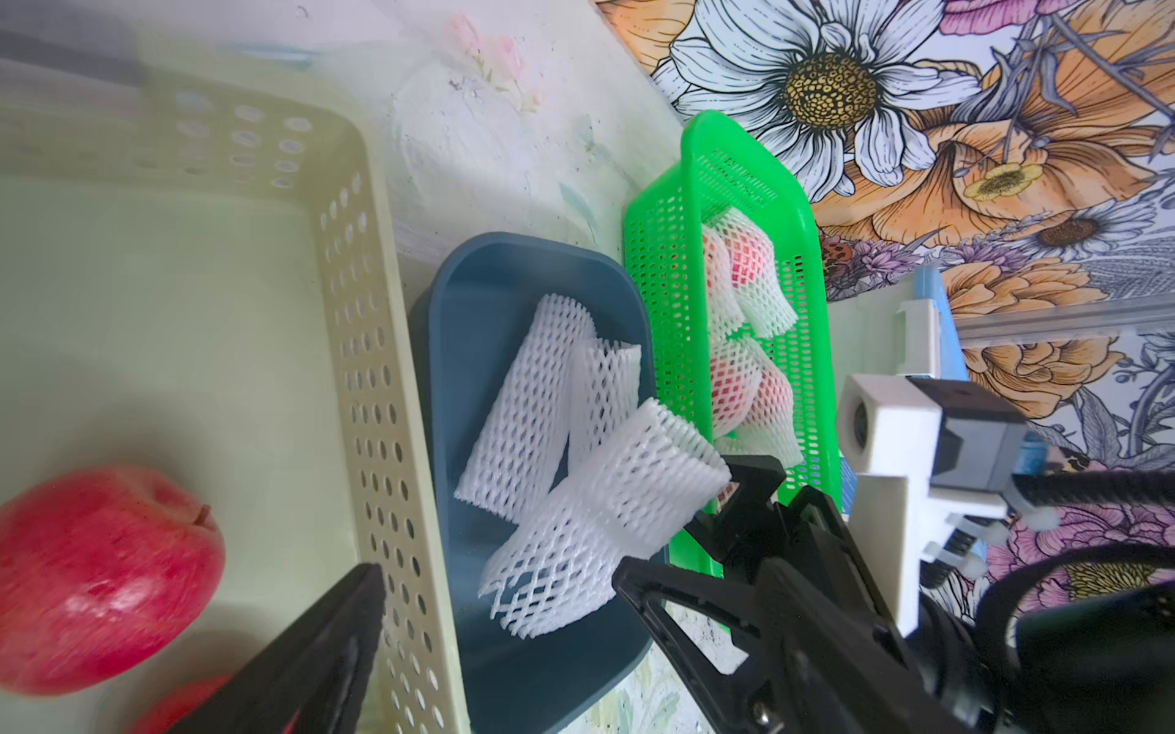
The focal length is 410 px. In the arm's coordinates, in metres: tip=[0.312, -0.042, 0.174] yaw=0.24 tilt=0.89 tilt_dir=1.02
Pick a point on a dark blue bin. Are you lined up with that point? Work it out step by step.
Dark blue bin: pixel (536, 681)
Going straight down, the gripper lands at: (427, 513)
Offset right in the image ≈ 0.086 m
Offset up in the image ≈ -0.111 m
Image right, in the arm's axes = (cos(yaw), sin(yaw)) = (cos(0.24), sin(0.24)) = (0.971, 0.238)
Image up, in the arm's axes = (-sin(yaw), cos(yaw)) = (-0.238, 0.971)
Move = offset right × image right + offset up × image up = 0.086 × (0.971, 0.238) + (-0.111) × (-0.238, 0.971) = (0.110, -0.087) m
New position = tip + move = (0.312, -0.042) + (0.110, -0.087) = (0.422, -0.129) m
Length of the move = √(0.110² + (-0.087)²) = 0.140 m
Lined up (within 0.02 m)? 0.140 ≥ 0.02, so no
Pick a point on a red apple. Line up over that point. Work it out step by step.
Red apple: pixel (112, 544)
Going straight down, the gripper lands at: (427, 513)
Offset right in the image ≈ -0.086 m
Offset up in the image ≈ 0.001 m
Image right, in the arm's axes = (cos(yaw), sin(yaw)) = (cos(0.24), sin(0.24)) = (0.971, 0.238)
Image up, in the arm's axes = (-sin(yaw), cos(yaw)) = (-0.238, 0.971)
Move = offset right × image right + offset up × image up = -0.086 × (0.971, 0.238) + 0.001 × (-0.238, 0.971) = (-0.084, -0.019) m
New position = tip + move = (0.312, -0.042) + (-0.084, -0.019) = (0.228, -0.061) m
Length of the move = √((-0.084)² + (-0.019)²) = 0.086 m
Lined up before the move (within 0.02 m)? 0.086 ≥ 0.02, so no
